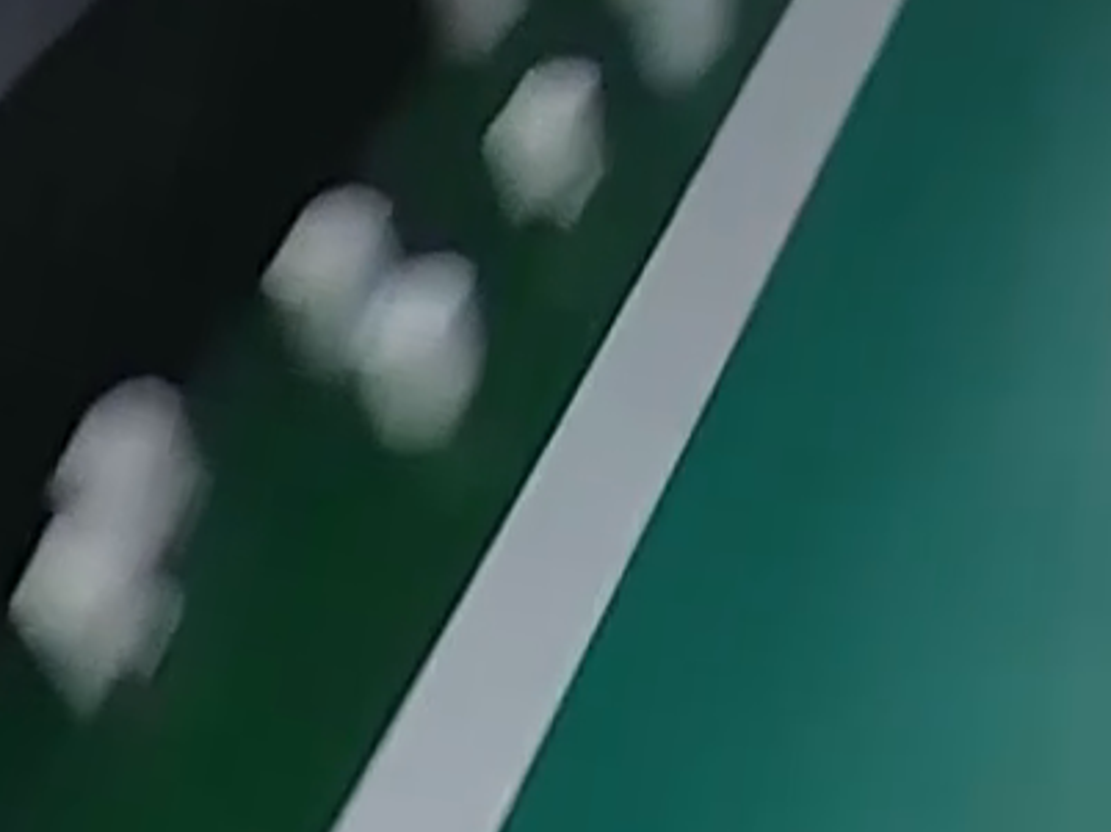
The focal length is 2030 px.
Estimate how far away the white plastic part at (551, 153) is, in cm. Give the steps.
Edges: (558, 56), (558, 227)
Real size ≈ 5.9 cm
Apparent size = 227 - 56 = 171 px
Distance from the camera = focal length · real size / apparent size = 2030 · 5.9 / 171 = 70.0 cm
